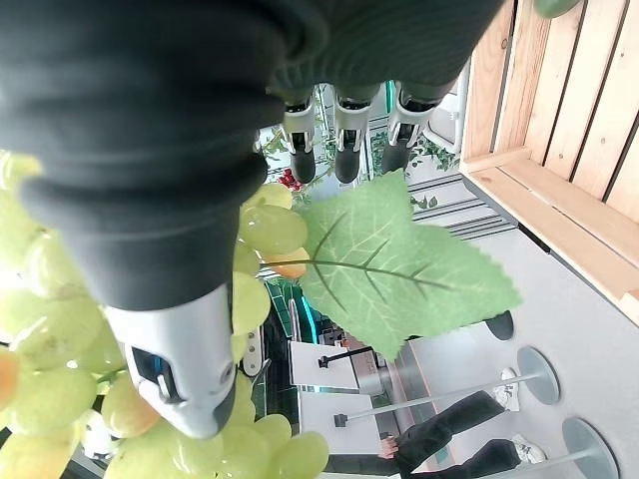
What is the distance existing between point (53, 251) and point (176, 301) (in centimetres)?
4.5

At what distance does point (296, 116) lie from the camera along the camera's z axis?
15.4cm

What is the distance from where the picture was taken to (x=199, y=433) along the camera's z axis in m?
0.084

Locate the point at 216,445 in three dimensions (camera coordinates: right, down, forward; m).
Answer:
(-0.029, 0.063, 0.104)

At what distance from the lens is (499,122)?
0.523 meters

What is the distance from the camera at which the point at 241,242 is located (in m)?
0.116

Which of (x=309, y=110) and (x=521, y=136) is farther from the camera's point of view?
(x=521, y=136)

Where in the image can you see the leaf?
[389,263]

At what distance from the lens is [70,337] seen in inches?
3.62

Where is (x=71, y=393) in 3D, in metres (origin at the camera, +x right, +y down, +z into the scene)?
(-0.071, 0.042, 0.095)

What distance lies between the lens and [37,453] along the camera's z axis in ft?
0.310

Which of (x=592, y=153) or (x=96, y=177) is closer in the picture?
(x=96, y=177)

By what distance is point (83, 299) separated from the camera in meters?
0.092

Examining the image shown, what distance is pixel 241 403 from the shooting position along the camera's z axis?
125 mm

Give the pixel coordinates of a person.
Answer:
(427, 437)

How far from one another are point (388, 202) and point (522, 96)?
529 millimetres

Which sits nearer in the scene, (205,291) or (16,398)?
(205,291)

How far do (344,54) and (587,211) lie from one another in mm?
501

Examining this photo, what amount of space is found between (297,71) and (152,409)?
106mm
